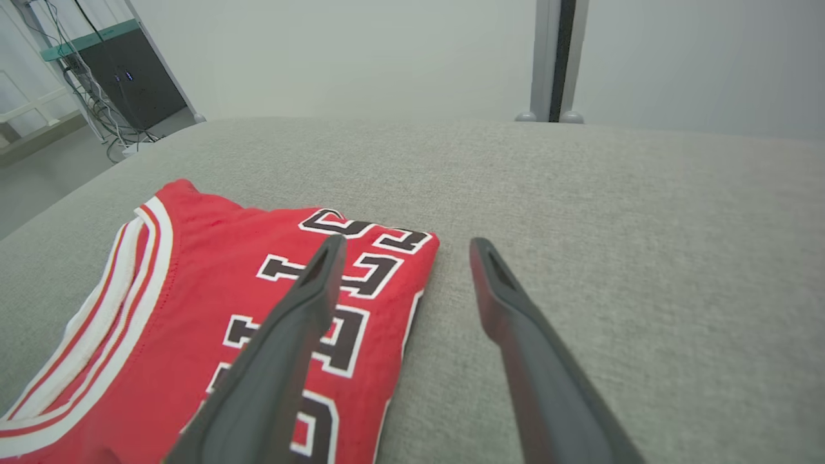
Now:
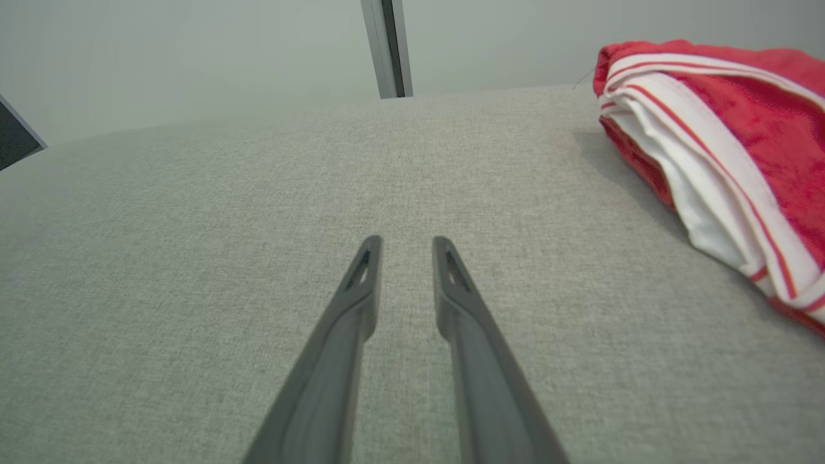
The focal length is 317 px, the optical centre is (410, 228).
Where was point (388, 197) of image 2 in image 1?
[651, 327]
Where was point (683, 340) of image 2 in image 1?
out of view
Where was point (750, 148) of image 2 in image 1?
out of view
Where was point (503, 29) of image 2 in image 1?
[717, 42]
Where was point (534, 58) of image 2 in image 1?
[752, 83]
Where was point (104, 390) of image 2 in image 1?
out of view
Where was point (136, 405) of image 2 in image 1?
out of view
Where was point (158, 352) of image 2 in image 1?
out of view
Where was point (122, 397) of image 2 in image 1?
out of view
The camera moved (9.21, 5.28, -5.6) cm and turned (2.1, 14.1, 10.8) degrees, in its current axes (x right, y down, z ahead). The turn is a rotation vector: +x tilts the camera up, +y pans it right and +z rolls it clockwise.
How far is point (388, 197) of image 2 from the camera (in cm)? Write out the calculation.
Match in image 1: (651, 327)
Lens distortion: small
Corrected for the turn = (651, 327) rotated by (-2.1, -14.1, -10.8) degrees = (560, 291)
Parallax in x = 560 - 388 = 172 px
Pixels from centre = 560 - 410 = 150 px
Depth = (focal length × move right - pixels from centre × move ahead) / parallax = (317 × 9.21 - 150 × (-5.6)) / 172 = (2919.57 - (-840)) / 172 = 3759.57 / 172 = 21.9 cm
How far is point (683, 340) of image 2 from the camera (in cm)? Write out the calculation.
Match in image 1: out of view, so can't triangulate
Estimated depth ≈ 12.6 cm
